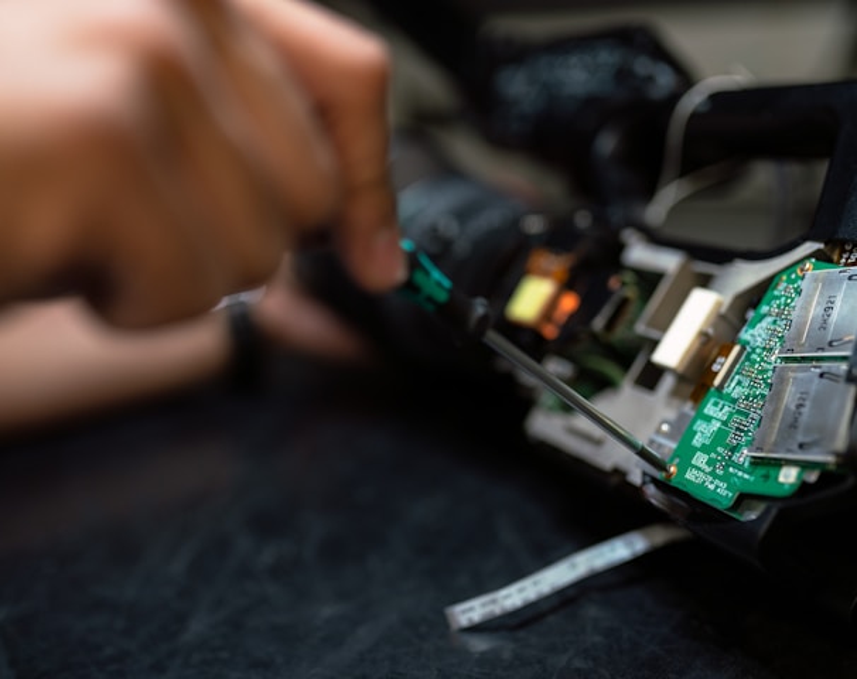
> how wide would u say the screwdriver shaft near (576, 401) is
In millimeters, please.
4 millimeters
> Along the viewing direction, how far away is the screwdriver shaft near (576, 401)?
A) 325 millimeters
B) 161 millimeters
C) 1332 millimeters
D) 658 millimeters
A
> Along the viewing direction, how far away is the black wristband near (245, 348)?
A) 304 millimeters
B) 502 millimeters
B
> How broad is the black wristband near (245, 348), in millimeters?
13 millimeters
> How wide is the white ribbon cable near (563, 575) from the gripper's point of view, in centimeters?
0.7 centimeters
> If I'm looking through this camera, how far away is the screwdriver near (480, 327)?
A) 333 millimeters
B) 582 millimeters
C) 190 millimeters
A
